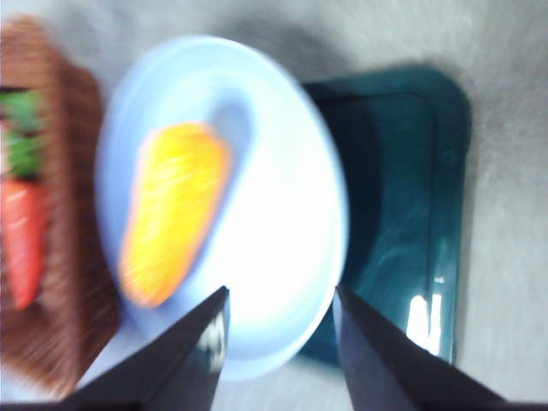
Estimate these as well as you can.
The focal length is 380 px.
Operator: The plate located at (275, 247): nearer than 9 in to the end effector's fingertips?
Robot: yes
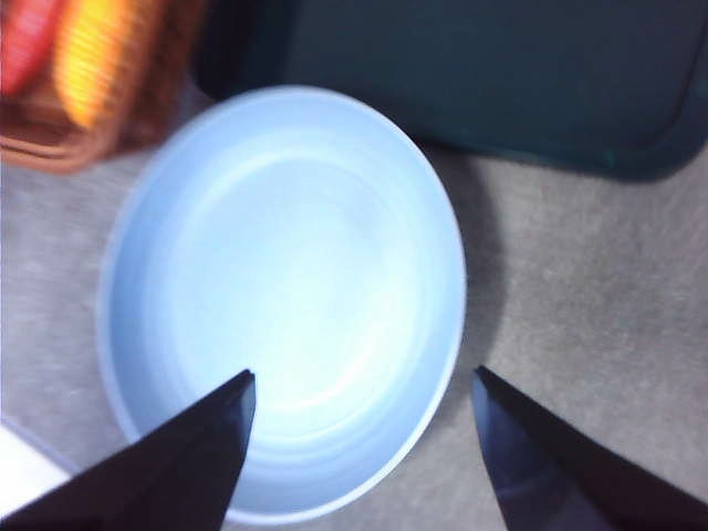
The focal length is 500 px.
Operator: The red vegetable: nearer than 20 in to the end effector's fingertips?
Robot: yes
